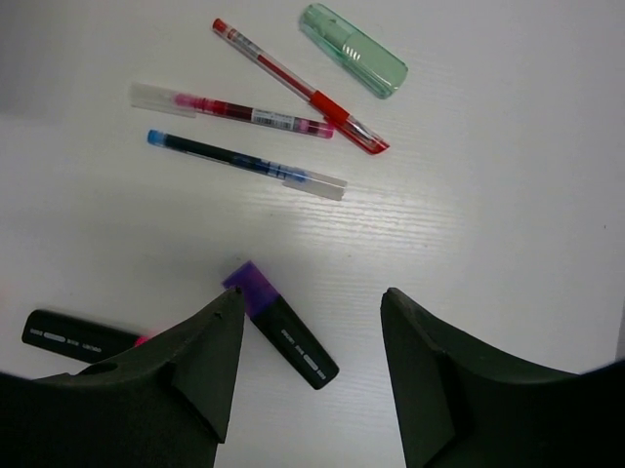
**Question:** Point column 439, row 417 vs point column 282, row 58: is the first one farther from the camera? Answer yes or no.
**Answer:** no

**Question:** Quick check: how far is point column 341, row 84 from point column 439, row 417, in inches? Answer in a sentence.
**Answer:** The direct distance between point column 341, row 84 and point column 439, row 417 works out to 9.8 inches.

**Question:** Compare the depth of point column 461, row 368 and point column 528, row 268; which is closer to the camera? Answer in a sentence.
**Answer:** Between point column 461, row 368 and point column 528, row 268, the one closer to the camera is point column 461, row 368.

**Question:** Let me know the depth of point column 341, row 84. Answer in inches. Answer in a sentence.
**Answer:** Looking through the camera, point column 341, row 84 is about 10.9 inches away.

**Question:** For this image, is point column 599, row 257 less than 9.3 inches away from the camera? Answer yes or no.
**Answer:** no

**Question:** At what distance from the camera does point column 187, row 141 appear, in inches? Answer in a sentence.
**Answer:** The photo places point column 187, row 141 at a depth of 10.4 inches.

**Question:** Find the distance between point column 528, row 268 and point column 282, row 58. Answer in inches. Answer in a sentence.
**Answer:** In the real scene, point column 528, row 268 and point column 282, row 58 are separated by 9.7 inches, point to point.

